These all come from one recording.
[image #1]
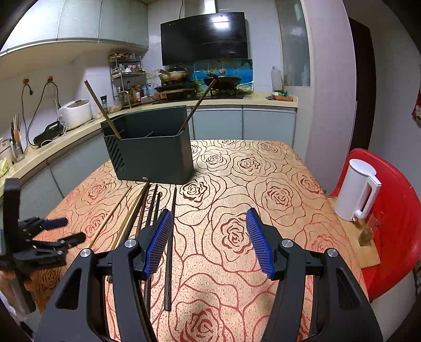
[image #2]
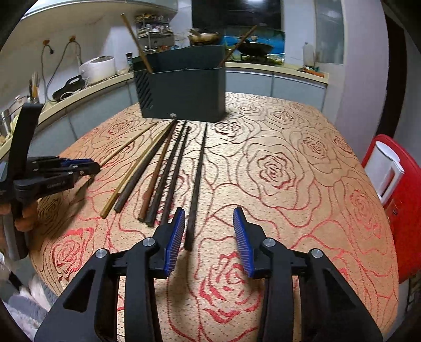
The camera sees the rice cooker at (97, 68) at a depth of 76 centimetres.
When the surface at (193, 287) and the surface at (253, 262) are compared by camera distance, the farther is the surface at (193, 287).
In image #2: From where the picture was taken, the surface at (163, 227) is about 9 centimetres away.
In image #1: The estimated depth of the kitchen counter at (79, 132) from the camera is 64 centimetres.
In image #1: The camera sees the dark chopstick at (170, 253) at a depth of 20 centimetres.
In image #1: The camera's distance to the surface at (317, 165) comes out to 83 centimetres.
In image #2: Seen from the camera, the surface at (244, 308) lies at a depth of 9 centimetres.
